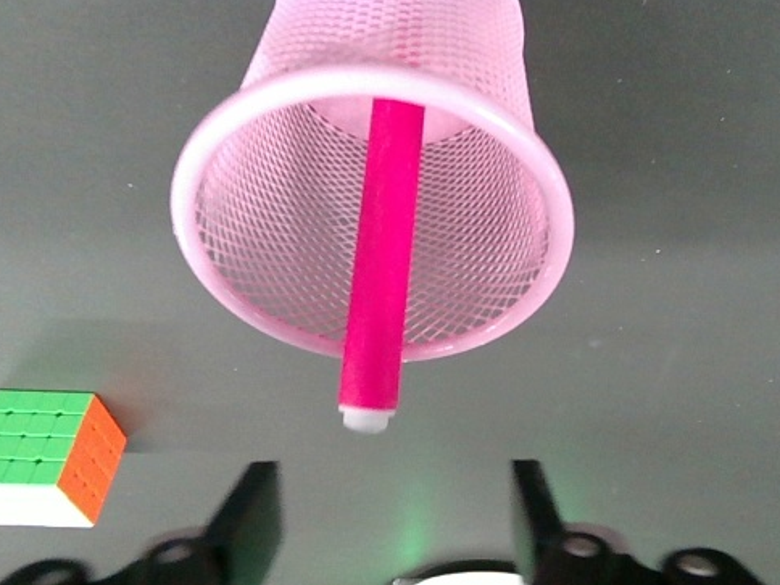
Quick one: gripper-relative move to the pink cup at column 455, row 39, all three components?
Right: 0.6 in / up: 4.5 in / back: 0.9 in.

Quick one: gripper-relative move to the pink marker at column 382, row 250, all three components?
Left: 0.1 in / up: 2.8 in / back: 0.2 in.

